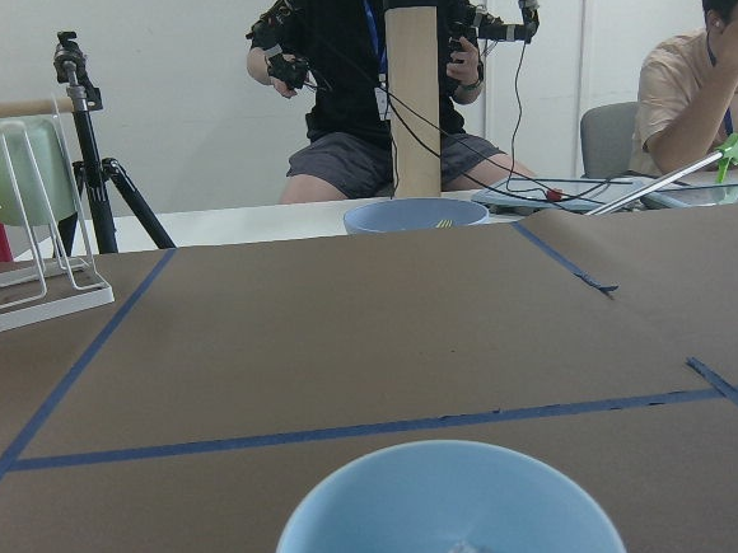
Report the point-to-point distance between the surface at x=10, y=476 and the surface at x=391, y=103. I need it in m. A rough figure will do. Around 1.07 metres, point to point.
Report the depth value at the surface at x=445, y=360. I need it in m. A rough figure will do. Its depth is about 0.39 metres.
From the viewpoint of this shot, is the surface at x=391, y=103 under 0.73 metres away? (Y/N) N
